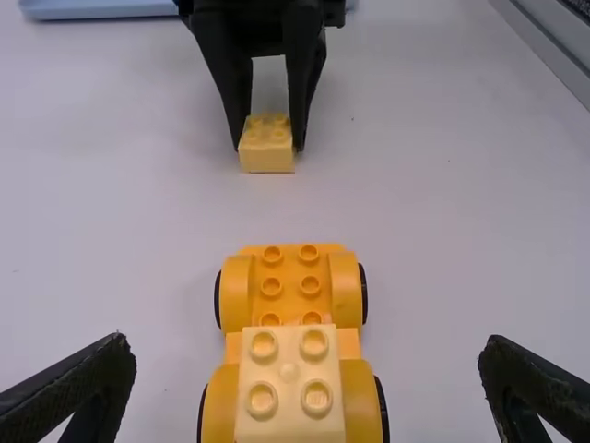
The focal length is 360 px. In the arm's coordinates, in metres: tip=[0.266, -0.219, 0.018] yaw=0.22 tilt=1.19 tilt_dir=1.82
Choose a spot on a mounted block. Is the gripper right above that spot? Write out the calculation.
Mounted block: at (290, 392)
Where the gripper would land: (310, 381)
Error right in the picture ≈ -0.006 m
Error up in the picture ≈ -0.003 m
Picture right, in the arm's axes = (cos(yaw), sin(yaw)) = (cos(0.22), sin(0.22)) = (0.976, 0.218)
Picture up, in the arm's axes = (-sin(yaw), cos(yaw)) = (-0.218, 0.976)
Move = error right * picture right + error up * picture up = -0.006 * (0.976, 0.218) + (-0.003) * (-0.218, 0.976) = (-0.005, -0.004) m
New position = tip + move = (0.266, -0.219) + (-0.005, -0.004) = (0.261, -0.223) m
Length of the move = sqrt((-0.005)^2 + (-0.004)^2) = 0.006 m
Lined up (within 0.02 m)? 0.006 < 0.02, so yes
